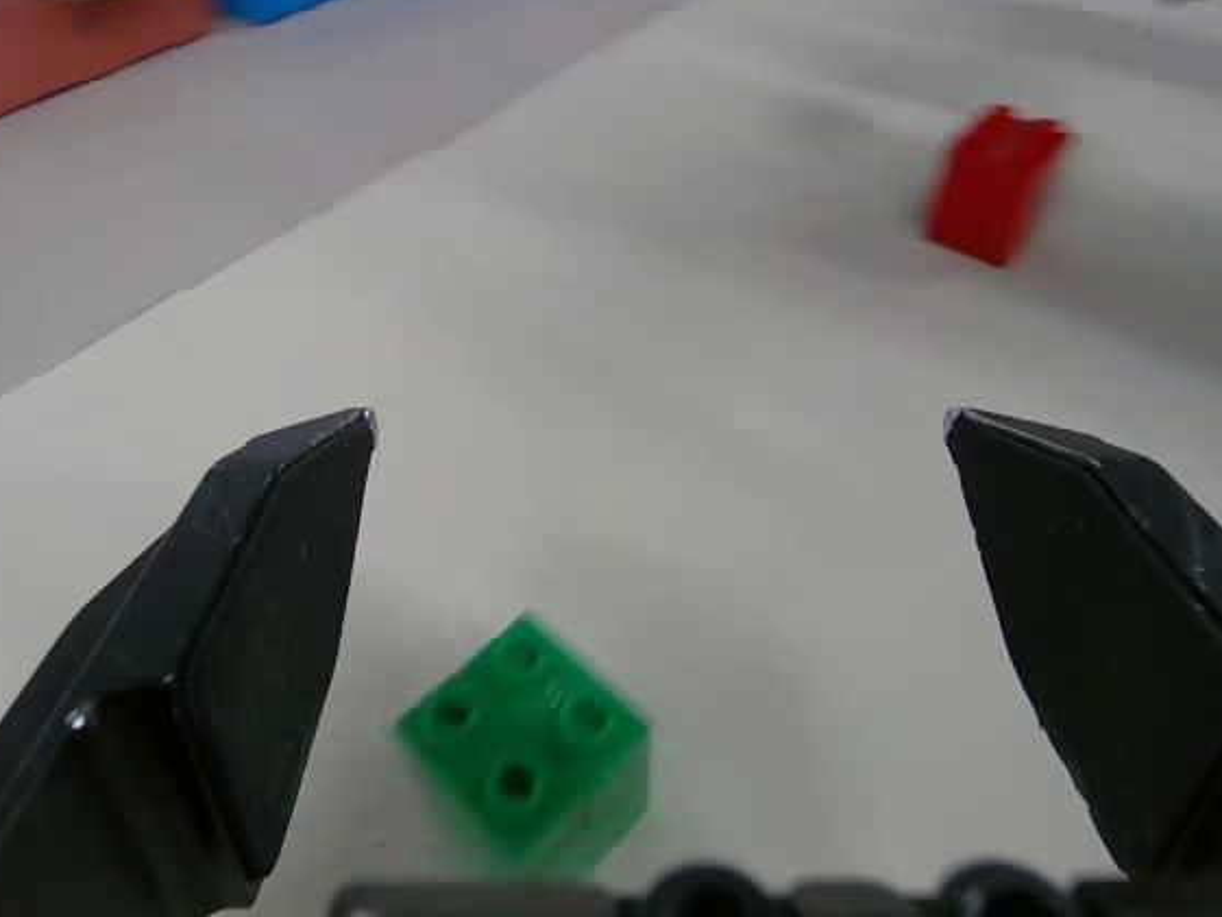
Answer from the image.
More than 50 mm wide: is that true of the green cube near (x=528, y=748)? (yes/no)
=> No
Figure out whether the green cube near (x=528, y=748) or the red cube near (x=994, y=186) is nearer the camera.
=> The green cube
